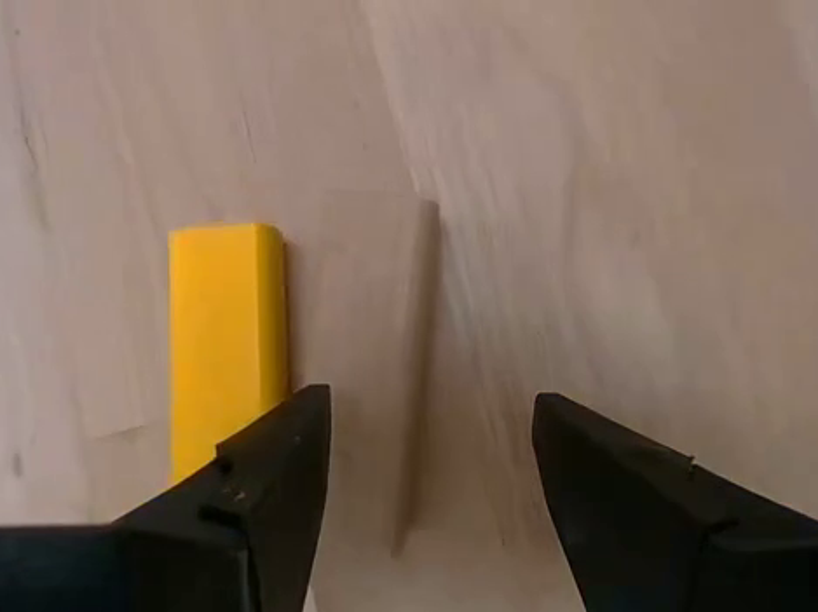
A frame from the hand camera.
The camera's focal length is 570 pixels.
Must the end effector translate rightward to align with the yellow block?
no
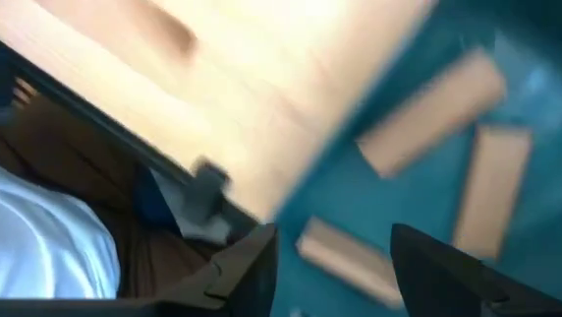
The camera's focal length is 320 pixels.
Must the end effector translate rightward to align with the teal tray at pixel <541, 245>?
yes
